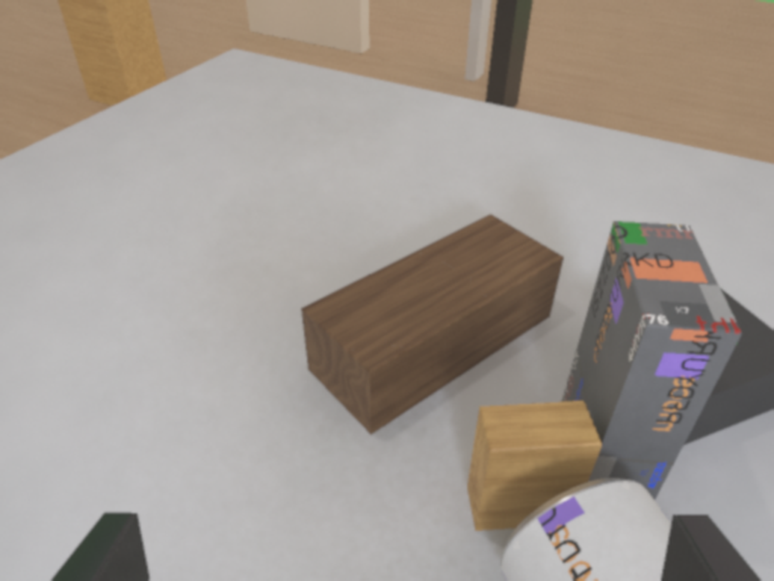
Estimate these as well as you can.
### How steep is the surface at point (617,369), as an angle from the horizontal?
90 deg

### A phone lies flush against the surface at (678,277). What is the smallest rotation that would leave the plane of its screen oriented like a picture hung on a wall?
90 deg

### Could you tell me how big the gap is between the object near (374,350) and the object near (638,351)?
5.5 centimeters

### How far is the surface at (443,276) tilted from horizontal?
0 deg

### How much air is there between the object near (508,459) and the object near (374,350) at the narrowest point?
6.0 centimeters

